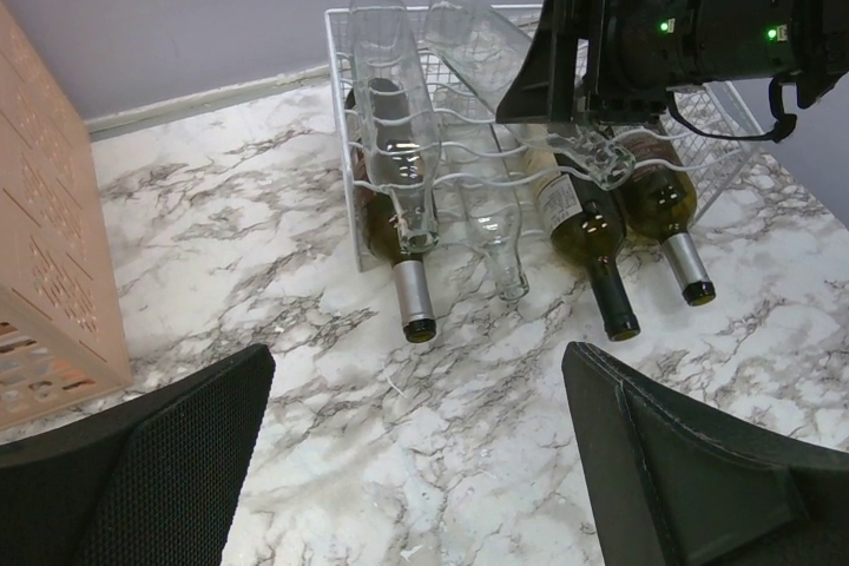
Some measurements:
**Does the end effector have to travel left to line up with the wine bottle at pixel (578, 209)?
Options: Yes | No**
No

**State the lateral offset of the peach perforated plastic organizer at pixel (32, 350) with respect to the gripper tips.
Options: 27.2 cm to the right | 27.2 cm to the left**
27.2 cm to the left

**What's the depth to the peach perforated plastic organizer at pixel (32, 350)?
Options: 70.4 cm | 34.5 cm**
34.5 cm

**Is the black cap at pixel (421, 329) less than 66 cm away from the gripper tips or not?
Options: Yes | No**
Yes

